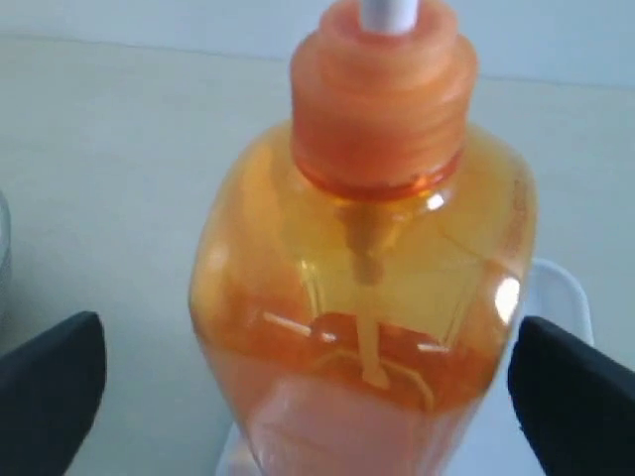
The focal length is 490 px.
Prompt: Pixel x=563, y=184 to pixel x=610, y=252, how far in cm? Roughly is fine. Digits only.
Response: 7

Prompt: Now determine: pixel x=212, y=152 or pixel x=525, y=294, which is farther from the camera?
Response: pixel x=212, y=152

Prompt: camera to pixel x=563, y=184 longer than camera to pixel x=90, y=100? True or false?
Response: False

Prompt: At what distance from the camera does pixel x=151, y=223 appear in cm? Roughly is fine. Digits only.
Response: 40

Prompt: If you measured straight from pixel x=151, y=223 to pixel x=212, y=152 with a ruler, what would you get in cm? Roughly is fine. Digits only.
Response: 10

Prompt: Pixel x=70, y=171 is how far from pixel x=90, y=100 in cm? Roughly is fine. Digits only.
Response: 12

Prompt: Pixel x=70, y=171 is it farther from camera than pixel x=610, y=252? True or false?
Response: True

